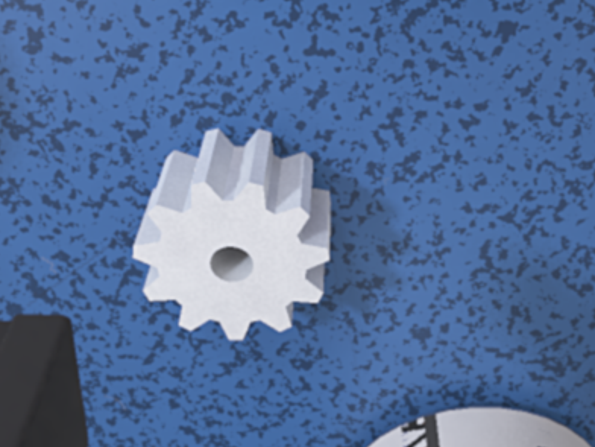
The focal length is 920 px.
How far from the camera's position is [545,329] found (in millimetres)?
221

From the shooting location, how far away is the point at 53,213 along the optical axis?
0.685 feet

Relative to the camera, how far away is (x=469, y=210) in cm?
20.3

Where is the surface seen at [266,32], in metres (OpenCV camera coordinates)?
(-0.006, -0.038, 0.183)

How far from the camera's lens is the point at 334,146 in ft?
0.644

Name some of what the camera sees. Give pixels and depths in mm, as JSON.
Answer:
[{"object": "gear", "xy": [239, 215], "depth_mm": 180}]

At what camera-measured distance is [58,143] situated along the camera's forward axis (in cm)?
19.9

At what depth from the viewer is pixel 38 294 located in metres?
0.221

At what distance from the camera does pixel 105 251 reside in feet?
0.701

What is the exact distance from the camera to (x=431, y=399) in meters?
0.235
